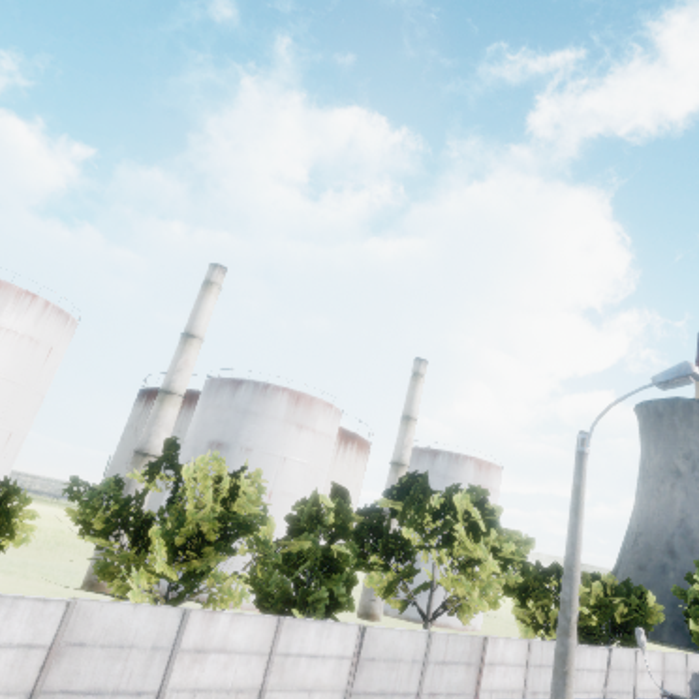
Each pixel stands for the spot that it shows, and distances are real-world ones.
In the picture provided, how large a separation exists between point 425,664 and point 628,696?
48.5 ft

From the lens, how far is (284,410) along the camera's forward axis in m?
54.2

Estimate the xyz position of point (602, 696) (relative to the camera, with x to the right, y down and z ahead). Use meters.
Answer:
(11.89, 15.95, 27.81)

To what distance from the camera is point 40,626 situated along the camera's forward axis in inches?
600

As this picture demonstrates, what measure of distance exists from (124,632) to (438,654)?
11037mm

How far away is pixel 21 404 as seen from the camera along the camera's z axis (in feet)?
146

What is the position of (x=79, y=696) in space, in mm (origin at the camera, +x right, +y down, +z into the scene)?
(-5877, 7811, 15770)

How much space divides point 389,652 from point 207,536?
24.5 ft

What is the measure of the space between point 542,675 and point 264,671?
1348 centimetres

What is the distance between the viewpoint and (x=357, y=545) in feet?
86.3

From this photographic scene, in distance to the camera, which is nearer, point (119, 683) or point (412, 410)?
point (119, 683)

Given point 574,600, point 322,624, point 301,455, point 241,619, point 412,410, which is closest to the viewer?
point 574,600

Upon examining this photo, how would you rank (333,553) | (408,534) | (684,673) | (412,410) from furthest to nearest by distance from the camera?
(412,410) > (684,673) > (408,534) > (333,553)

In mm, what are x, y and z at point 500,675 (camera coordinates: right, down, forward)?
(6144, 12646, 24076)

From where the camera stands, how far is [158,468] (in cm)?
2127

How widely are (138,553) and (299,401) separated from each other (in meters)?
33.3

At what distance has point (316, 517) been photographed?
26022mm

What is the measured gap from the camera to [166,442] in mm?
22452

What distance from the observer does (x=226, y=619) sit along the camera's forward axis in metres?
17.9

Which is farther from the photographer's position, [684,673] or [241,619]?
[684,673]

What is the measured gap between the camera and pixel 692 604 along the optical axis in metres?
37.7

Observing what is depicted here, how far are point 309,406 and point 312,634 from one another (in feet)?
118

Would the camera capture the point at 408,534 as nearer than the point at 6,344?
Yes
